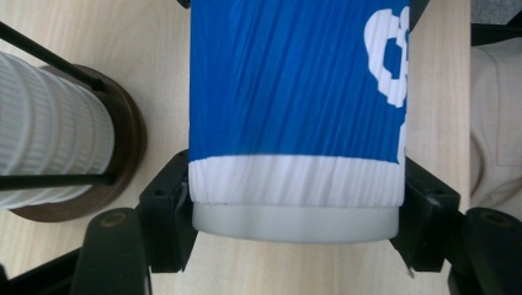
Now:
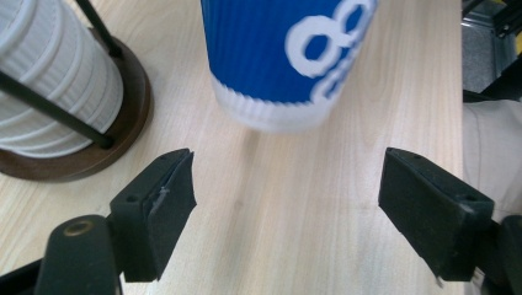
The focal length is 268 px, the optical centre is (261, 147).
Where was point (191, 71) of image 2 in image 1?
[175, 88]
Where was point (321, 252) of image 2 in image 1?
[325, 250]
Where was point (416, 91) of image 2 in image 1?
[416, 65]
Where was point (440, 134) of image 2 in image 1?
[443, 111]
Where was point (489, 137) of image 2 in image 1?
[510, 88]
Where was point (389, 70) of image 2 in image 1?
hidden
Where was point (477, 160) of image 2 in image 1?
[495, 117]
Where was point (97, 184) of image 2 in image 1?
hidden
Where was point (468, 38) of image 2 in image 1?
out of view
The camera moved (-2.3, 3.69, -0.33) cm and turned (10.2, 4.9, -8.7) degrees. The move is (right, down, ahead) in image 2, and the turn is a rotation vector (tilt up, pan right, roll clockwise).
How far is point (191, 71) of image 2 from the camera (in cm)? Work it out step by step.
Same point in image 1: (175, 88)
Lens distortion: small
Corrected for the turn = (175, 88) rotated by (-10.2, -4.9, 8.7) degrees = (158, 121)
Shift in y = 121 - 71 = 50 px
Pixels from centre = 121 - 147 = -26 px
Depth = (focal length · move down - pixels from centre · move ahead) / shift = (268 · 3.69 - (-26) · (-0.33)) / 50 = (988.92 - 8.58) / 50 = 980.34 / 50 = 19.6 cm
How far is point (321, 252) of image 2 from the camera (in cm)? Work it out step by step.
Same point in image 1: (325, 250)
Lens distortion: small
Corrected for the turn = (325, 250) rotated by (-10.2, -4.9, 8.7) degrees = (285, 315)
Shift in y = 315 - 252 = 63 px
Pixels from centre = 315 - 147 = 168 px
Depth = (focal length · move down - pixels from centre · move ahead) / shift = (268 · 3.69 - 168 · (-0.33)) / 63 = (988.92 - (-55.44)) / 63 = 1044.36 / 63 = 16.6 cm
